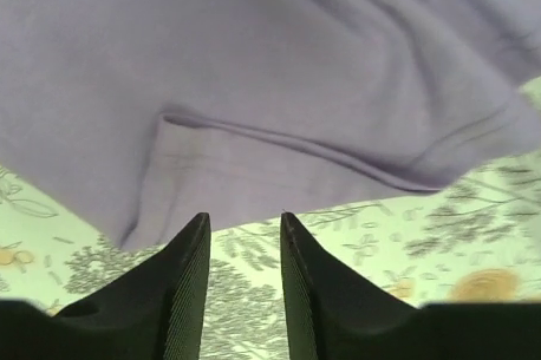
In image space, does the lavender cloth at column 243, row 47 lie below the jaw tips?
no
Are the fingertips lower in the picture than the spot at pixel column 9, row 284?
no
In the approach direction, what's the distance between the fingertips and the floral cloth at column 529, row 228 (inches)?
about 2.1in
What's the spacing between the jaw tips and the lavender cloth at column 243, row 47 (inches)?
about 2.9in
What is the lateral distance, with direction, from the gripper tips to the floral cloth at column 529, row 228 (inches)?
6.0in to the right
